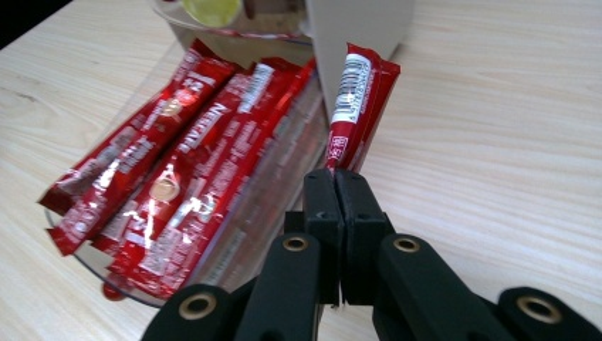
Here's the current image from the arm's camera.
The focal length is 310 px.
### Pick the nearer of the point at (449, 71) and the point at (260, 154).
The point at (260, 154)

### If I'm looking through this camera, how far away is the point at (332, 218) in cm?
~7.6cm

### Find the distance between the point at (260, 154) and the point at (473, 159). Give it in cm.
~15.1cm

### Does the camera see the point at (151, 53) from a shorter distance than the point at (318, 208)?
No

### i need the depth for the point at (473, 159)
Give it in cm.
~21.4cm

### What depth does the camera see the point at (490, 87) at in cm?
~24.6cm

